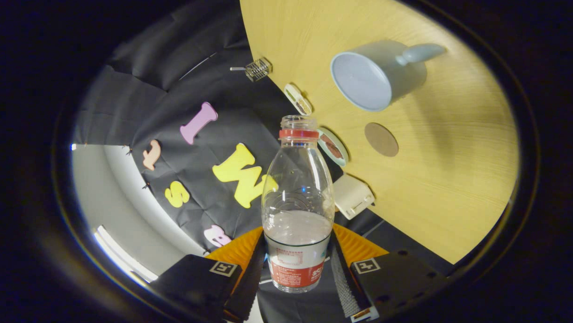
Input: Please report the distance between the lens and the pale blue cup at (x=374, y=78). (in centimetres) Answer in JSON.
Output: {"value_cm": 10.4}
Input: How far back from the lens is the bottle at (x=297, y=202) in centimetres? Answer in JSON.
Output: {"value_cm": 9.8}
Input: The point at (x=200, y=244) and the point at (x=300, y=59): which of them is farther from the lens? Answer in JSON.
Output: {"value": "point at (x=200, y=244)"}
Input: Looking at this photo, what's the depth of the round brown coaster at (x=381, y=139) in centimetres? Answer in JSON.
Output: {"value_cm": 29.3}
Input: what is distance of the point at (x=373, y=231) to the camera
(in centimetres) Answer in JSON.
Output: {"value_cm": 80.1}
